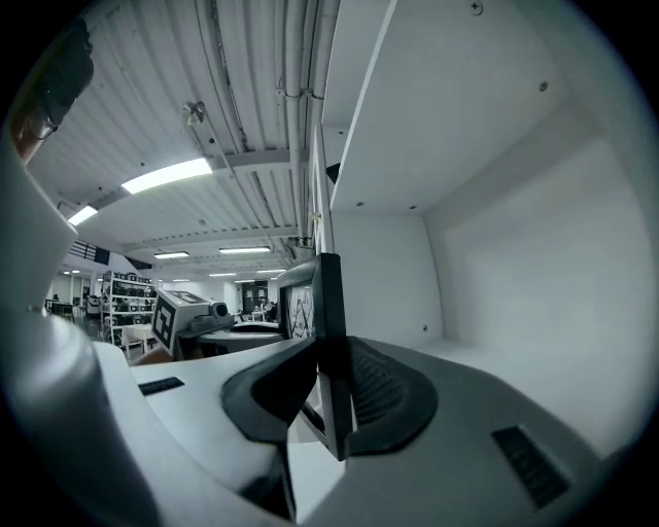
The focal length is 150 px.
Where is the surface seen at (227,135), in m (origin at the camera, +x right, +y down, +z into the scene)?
(-1.044, -1.261, 1.106)

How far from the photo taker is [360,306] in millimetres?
294

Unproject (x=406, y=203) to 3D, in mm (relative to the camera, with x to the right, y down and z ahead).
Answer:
(160, -129, 308)

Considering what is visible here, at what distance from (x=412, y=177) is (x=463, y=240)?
0.545ft

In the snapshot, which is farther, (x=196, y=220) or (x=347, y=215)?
(x=196, y=220)

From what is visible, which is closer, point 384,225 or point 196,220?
point 384,225

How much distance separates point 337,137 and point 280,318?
1.624 feet

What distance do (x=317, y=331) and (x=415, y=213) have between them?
0.373 metres

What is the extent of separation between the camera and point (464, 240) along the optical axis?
0.255 m

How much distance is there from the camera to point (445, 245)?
307mm

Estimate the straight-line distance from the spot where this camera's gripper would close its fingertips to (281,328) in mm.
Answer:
71

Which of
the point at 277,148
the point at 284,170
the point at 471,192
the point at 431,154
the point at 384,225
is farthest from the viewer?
the point at 284,170

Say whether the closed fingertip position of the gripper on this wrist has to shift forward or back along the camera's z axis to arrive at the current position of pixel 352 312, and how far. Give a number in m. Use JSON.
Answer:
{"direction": "forward", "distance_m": 0.182}

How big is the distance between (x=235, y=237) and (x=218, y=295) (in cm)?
174.3

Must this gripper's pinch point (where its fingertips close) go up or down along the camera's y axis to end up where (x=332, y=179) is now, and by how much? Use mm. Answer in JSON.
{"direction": "up", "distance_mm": 197}

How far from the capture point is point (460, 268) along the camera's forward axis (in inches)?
10.60

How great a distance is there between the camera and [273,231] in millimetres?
3097

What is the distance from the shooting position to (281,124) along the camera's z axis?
1166 mm

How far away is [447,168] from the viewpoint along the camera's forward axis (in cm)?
19.8

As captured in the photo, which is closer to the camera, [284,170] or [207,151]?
[207,151]

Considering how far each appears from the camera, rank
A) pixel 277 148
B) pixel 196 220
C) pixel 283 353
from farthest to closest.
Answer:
1. pixel 196 220
2. pixel 277 148
3. pixel 283 353

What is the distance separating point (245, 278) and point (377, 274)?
390.0 centimetres

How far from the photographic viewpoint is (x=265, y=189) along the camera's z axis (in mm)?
2059

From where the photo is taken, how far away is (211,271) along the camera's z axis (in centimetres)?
344.7

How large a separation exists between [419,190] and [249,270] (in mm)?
3861

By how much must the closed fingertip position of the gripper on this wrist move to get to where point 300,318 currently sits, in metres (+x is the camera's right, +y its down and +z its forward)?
(-0.021, -0.003, 0.025)

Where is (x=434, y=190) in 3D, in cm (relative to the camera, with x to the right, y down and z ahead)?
(20.3, -14.3, 26.3)
